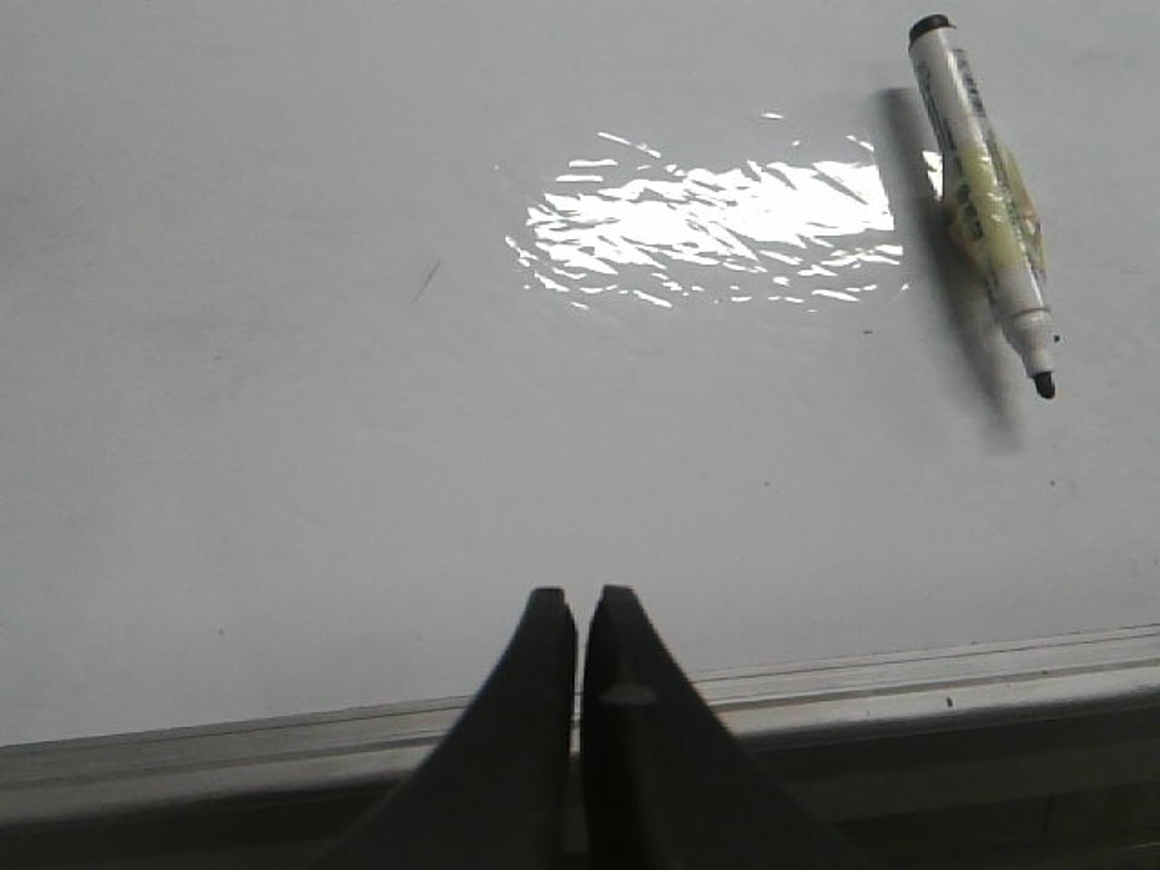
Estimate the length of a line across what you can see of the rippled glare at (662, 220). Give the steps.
Actual span: about 12.6 cm
Opposite edges: (526, 220), (892, 220)
Span in pixels = 892 - 526 = 366 px
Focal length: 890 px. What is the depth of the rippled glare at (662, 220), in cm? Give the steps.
Distance from the camera = focal length * actual span / span in pixels = 890 * 12.6 / 366 = 30.6 cm
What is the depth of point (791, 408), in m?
0.288
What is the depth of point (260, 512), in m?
0.261
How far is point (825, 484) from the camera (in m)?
0.281
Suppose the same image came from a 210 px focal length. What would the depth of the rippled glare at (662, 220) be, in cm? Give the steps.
Distance from the camera = focal length * actual span / span in pixels = 210 * 12.6 / 366 = 7.2 cm
